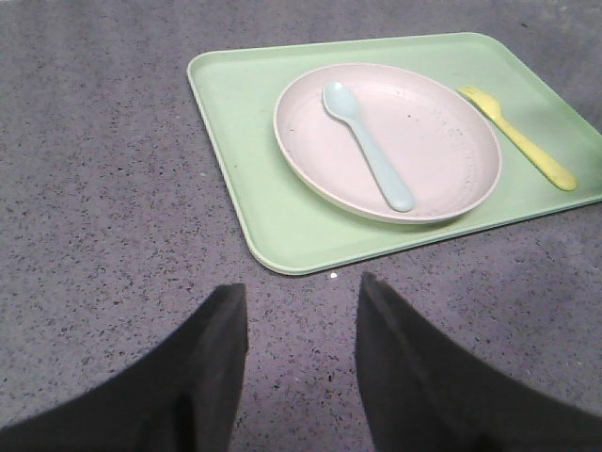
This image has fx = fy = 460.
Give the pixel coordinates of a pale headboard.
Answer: I'd need a view that shows the pale headboard, and this one doesn't.
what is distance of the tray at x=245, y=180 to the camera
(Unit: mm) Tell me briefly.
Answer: Roughly 373 millimetres from the viewpoint.
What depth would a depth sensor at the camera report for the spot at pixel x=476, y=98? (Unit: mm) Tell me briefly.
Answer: Somewhere near 485 millimetres.
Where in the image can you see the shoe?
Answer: I don't see a shoe.
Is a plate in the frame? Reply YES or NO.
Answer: YES
